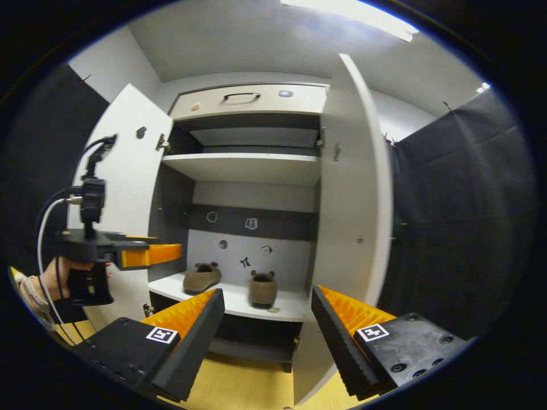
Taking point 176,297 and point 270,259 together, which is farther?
point 270,259

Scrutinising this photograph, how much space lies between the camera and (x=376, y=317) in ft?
0.255

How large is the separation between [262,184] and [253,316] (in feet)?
1.764

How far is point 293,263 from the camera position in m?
0.653

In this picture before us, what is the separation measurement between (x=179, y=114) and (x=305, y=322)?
2.702 ft

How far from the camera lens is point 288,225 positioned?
68.2 cm

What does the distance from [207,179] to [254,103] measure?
0.393 meters

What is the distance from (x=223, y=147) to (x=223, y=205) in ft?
0.989

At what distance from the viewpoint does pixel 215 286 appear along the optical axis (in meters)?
0.559

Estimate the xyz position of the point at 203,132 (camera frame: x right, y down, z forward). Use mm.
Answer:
(-267, -320, 617)

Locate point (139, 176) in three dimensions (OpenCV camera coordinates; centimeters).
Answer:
(-36.8, -9.2, 39.7)

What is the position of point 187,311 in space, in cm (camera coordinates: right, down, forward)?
(-5.9, 8.3, 9.4)

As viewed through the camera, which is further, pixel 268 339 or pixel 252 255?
pixel 252 255

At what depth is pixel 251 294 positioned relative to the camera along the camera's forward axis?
42.8 cm

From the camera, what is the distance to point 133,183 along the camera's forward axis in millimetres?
376

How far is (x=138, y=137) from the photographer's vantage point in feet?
1.191

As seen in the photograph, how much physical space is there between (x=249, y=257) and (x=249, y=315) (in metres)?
0.301

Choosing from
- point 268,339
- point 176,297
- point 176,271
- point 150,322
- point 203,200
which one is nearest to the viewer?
point 150,322

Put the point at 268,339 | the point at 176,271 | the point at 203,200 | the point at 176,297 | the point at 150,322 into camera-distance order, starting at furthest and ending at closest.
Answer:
1. the point at 203,200
2. the point at 176,271
3. the point at 268,339
4. the point at 176,297
5. the point at 150,322

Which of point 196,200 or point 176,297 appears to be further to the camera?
point 196,200

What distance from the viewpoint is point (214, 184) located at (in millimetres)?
736

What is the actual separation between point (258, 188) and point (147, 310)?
65.2 cm

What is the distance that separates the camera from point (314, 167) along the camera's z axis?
0.508 m
